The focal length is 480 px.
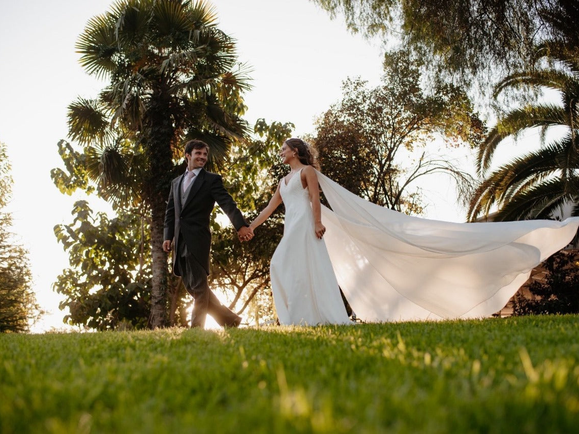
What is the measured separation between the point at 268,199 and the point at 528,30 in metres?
11.1

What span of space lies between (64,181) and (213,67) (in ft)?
20.3

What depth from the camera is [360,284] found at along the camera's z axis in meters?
7.60

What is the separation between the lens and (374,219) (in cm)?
746

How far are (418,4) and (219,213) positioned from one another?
32.1 feet

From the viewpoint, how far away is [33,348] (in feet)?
12.3

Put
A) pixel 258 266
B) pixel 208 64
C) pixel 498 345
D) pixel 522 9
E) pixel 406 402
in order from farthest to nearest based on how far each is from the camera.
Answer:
1. pixel 258 266
2. pixel 208 64
3. pixel 522 9
4. pixel 498 345
5. pixel 406 402

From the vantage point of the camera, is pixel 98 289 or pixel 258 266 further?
pixel 258 266

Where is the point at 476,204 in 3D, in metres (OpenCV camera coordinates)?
(6.31, -0.44, 16.37)

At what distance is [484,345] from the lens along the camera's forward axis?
9.89 ft

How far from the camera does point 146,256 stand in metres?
17.1

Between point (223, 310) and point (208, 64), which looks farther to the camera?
point (208, 64)

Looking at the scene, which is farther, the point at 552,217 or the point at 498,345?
the point at 552,217

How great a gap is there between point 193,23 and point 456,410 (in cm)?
1302

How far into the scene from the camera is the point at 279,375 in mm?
2115

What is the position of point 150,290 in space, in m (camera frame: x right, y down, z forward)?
(-4.24, 2.26, 14.80)

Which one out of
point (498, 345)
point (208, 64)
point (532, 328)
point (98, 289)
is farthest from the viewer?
point (98, 289)

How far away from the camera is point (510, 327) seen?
433 centimetres

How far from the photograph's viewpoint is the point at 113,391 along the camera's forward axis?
194 cm

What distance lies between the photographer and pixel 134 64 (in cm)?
1237

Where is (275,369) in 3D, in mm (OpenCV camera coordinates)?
(-67, 741, 2356)

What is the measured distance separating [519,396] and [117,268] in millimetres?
15103

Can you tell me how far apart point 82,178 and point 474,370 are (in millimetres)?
15126
